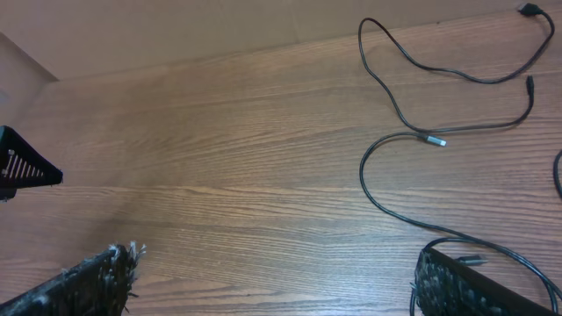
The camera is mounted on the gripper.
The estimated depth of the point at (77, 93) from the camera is 86 centimetres.
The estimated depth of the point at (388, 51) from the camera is 58 centimetres.
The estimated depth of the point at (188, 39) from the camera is 72 centimetres.
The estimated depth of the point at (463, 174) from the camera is 42 centimetres.
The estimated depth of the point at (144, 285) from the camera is 47 centimetres.
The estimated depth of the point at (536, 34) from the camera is 50 centimetres.
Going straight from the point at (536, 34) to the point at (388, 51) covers 24 centimetres.
